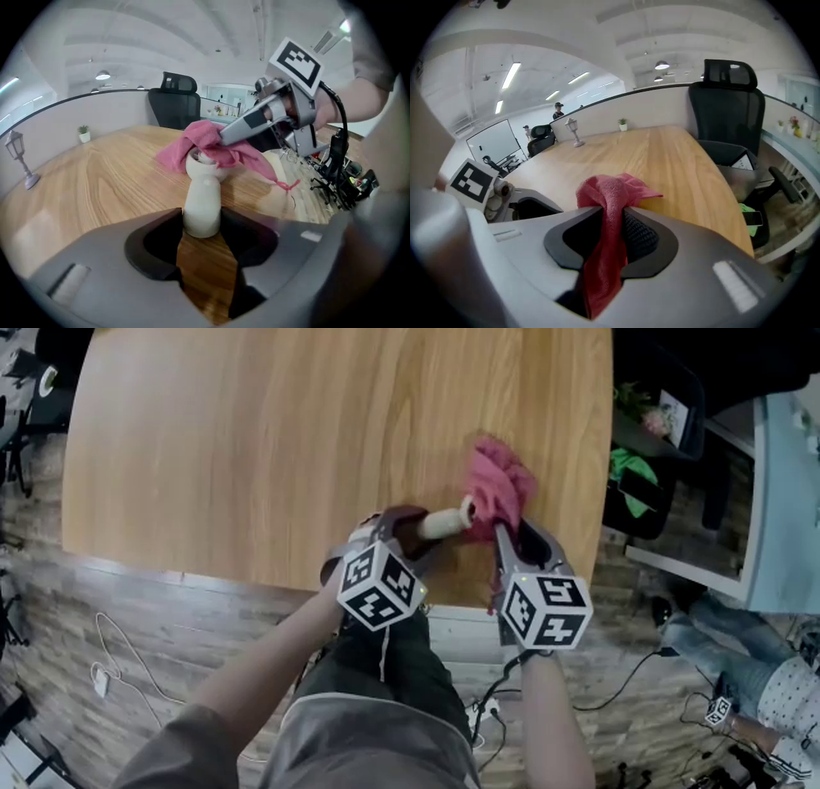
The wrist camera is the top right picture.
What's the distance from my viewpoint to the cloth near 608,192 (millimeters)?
Around 102mm
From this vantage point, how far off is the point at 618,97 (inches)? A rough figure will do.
Around 24in
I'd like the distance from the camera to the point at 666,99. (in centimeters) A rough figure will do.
Around 50cm
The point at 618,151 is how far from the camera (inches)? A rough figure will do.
Around 16in
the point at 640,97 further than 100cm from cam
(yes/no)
No
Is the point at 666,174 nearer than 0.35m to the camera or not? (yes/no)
Yes
